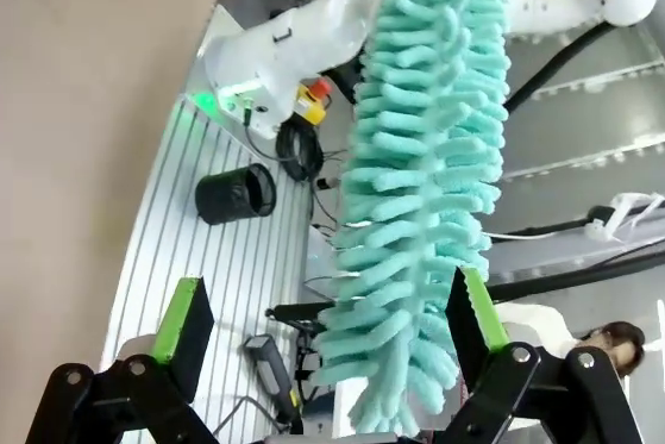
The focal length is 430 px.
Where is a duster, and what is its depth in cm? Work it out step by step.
Position in the image: (424, 150)
Opposite edges: (351, 146), (501, 170)
Span in pixels = √((501 - 351)² + (170 - 146)²) = 152 px
Physical span ≈ 7.1 cm
Distance from the camera = focal length · physical span / span in pixels = 430 · 7.1 / 152 = 20.1 cm
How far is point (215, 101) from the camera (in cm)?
71.8
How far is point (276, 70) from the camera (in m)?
0.693
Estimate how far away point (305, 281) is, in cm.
86.6
